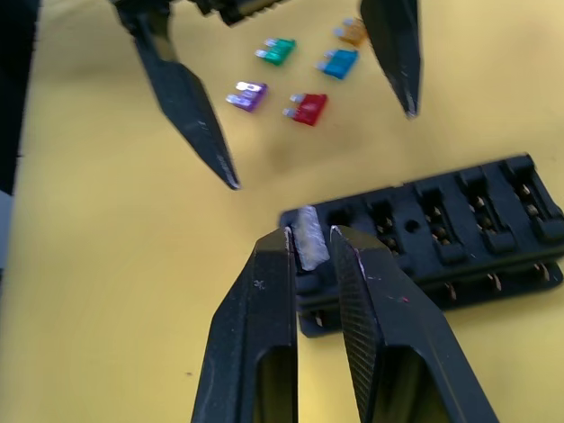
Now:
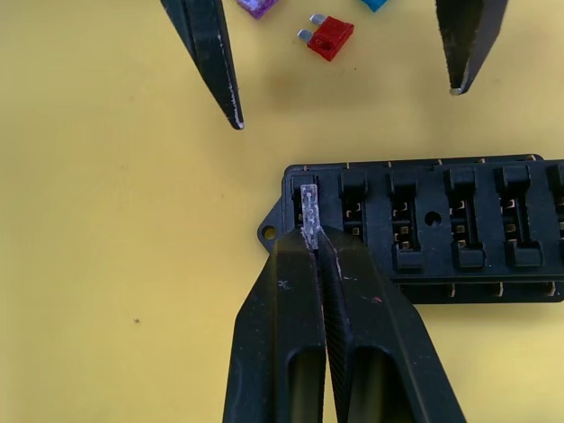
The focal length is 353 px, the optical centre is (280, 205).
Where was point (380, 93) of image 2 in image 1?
[359, 140]
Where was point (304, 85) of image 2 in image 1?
[295, 150]
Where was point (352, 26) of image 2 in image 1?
[325, 95]
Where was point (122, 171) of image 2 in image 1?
[163, 249]
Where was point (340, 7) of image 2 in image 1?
[314, 85]
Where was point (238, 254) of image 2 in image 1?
hidden
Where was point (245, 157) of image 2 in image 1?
[255, 217]
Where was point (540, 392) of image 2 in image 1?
out of view
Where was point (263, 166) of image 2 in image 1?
[271, 221]
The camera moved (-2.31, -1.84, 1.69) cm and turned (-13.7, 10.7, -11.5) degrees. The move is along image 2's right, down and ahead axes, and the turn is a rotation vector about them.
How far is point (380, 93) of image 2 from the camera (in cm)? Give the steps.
In image 1: (359, 140)
Lens distortion: small
Corrected for the turn = (359, 140) rotated by (13.7, -10.7, 11.5) degrees = (316, 62)
Disparity in x = 316 - 380 = -64 px
Pixels from centre = 316 - 280 = 36 px
Depth = (focal length * move right - pixels from centre * move ahead) / disparity = (353 * (-2.31) - 36 * 1.69) / (-64) = (-815.43 - 60.84) / (-64) = -876.27 / (-64) = 13.7 cm
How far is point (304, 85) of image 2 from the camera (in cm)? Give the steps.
In image 1: (295, 150)
Lens distortion: small
Corrected for the turn = (295, 150) rotated by (13.7, -10.7, 11.5) degrees = (248, 56)
Disparity in x = 248 - 304 = -56 px
Pixels from centre = 248 - 280 = -32 px
Depth = (focal length * move right - pixels from centre * move ahead) / disparity = (353 * (-2.31) - (-32) * 1.69) / (-56) = (-815.43 - (-54.08)) / (-56) = -761.35 / (-56) = 13.6 cm
